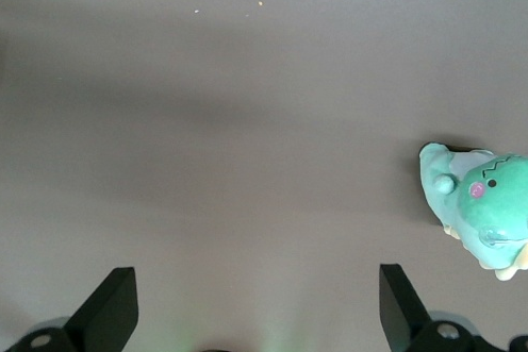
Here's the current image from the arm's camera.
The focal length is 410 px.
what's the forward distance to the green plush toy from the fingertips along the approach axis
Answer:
Still 0.240 meters.
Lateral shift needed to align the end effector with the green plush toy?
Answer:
It's 0.225 meters right.
